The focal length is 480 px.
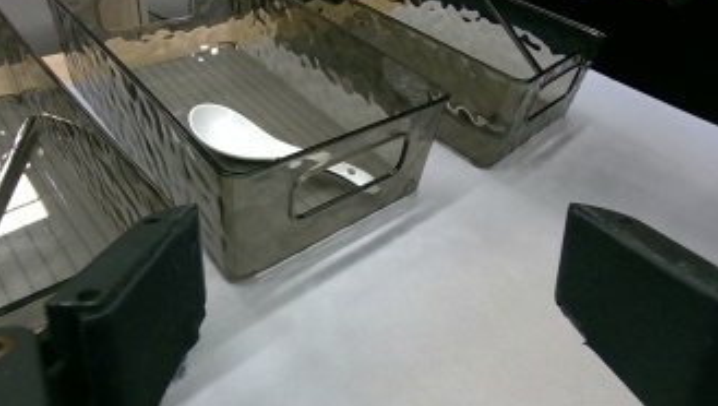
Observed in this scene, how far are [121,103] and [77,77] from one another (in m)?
0.100

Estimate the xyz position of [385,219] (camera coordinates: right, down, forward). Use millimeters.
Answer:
(17, 11, 308)

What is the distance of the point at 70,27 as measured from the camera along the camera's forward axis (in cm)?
30.9

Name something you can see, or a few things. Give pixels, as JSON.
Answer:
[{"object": "fork", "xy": [505, 22]}]

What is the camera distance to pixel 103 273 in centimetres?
6.9

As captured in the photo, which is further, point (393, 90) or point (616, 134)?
point (616, 134)

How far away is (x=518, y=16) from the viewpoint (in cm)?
44.8

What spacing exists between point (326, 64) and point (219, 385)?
0.807 feet

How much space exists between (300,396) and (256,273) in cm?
7.2

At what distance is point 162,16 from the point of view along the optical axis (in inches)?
15.63

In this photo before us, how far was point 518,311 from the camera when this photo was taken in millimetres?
270

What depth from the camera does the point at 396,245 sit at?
29.2 cm

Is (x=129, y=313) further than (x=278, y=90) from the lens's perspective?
No

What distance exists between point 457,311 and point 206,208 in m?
0.145

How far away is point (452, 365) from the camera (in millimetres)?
238

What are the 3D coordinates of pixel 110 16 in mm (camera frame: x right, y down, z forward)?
(-199, -149, 368)

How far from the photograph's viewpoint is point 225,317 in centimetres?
23.7

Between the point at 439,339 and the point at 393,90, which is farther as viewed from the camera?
the point at 393,90
